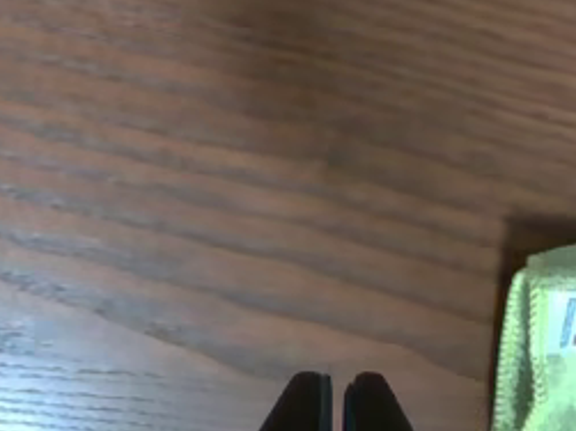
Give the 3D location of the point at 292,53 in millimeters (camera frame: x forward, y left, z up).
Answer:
(232, -2, 51)

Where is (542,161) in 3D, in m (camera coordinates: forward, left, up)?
(0.248, -0.087, 0.018)

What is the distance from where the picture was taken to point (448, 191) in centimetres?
24.4

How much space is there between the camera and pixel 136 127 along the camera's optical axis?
0.227 m

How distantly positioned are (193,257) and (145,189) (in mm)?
26

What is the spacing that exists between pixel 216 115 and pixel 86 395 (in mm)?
93

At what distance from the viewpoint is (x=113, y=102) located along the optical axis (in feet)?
0.739

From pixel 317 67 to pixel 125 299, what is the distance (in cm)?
9.3

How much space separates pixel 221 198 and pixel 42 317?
6.3 cm

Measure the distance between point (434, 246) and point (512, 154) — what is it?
1.61 inches

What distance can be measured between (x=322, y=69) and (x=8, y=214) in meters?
0.104

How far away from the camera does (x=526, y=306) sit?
0.236m

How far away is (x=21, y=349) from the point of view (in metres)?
0.228

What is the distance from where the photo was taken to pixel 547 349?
0.234 meters

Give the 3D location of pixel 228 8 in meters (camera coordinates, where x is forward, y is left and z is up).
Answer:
(0.227, 0.018, 0.064)

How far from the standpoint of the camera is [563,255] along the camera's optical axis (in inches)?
9.43

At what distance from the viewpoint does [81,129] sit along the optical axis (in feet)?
0.737

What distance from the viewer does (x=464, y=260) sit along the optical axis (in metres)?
0.247
